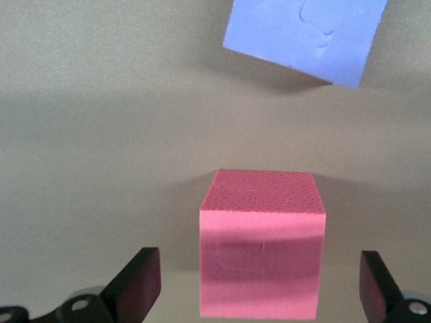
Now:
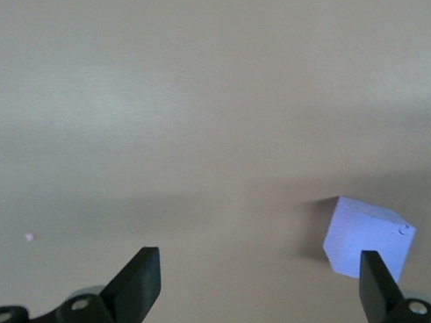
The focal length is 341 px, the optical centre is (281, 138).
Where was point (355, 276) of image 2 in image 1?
[272, 55]
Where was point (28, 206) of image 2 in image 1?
out of view
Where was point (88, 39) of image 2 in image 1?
out of view
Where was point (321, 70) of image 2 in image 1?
out of view
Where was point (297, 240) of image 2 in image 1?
[189, 35]
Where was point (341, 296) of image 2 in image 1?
[275, 144]
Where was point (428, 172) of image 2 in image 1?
out of view
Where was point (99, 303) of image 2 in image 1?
on the gripper
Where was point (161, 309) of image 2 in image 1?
out of view
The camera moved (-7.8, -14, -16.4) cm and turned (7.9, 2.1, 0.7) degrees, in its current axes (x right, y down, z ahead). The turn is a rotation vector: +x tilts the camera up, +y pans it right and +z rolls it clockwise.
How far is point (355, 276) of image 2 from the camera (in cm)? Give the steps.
In image 1: (272, 55)
Lens distortion: small
Without the rotation = (272, 55) rotated by (-7.9, -2.1, -0.7) degrees = (259, 104)
Parallax in y = 104 - 276 = -172 px
Pixels from centre = 104 - 138 = -34 px
Depth = (focal length × move down - pixels from centre × move ahead) / parallax = (341 × (-14) - (-34) × (-16.4)) / (-172) = (-4774 - 557.6) / (-172) = -5331.6 / (-172) = 31.0 cm
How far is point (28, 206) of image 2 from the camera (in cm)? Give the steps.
In image 1: out of view, so can't triangulate
Estimated depth ≈ 34.1 cm
